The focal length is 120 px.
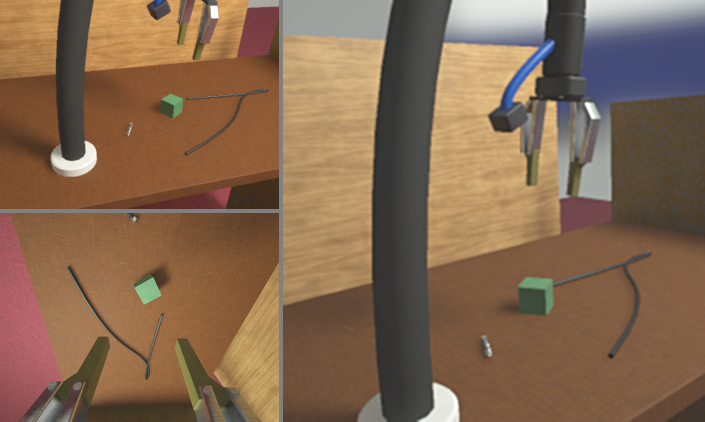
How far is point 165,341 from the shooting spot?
0.340 meters

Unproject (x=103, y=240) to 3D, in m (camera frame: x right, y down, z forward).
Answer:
(-0.066, -0.143, 0.216)

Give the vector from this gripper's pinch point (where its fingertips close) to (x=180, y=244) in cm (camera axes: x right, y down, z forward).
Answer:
(7.7, -16.9, 11.6)

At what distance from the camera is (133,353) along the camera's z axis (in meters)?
0.354

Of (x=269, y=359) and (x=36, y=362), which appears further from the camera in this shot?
(x=36, y=362)

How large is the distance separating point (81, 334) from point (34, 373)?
205.7 cm

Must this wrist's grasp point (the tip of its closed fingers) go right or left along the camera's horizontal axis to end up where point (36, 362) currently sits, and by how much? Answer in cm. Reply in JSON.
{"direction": "left", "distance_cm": 139.5}

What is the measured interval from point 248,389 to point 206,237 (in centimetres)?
65.0

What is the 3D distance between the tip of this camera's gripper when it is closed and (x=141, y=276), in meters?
0.179

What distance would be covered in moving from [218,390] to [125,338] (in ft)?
0.886

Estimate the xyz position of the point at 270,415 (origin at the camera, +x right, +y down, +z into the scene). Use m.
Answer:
(0.484, 0.363, 0.428)

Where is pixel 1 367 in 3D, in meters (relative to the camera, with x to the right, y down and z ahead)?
(-1.860, 0.667, 1.560)

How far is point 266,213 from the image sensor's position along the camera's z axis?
215 millimetres

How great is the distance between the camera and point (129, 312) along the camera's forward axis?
0.288m

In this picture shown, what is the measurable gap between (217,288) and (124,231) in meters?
0.241

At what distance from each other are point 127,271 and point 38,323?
1.550 meters

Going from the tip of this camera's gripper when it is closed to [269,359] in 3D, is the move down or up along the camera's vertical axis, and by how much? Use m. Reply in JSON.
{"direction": "down", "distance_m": 0.136}

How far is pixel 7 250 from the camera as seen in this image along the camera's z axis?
0.974m

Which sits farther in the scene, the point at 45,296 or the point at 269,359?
the point at 269,359

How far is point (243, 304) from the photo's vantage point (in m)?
0.302

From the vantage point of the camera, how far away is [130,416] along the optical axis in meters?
0.464

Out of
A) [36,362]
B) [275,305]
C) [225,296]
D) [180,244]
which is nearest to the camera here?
[180,244]

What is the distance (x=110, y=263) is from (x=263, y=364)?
2.173 ft

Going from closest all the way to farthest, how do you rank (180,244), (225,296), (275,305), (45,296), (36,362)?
(180,244)
(45,296)
(225,296)
(275,305)
(36,362)

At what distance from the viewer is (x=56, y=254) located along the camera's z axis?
221 millimetres

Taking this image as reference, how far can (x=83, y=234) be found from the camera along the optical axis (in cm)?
21.0
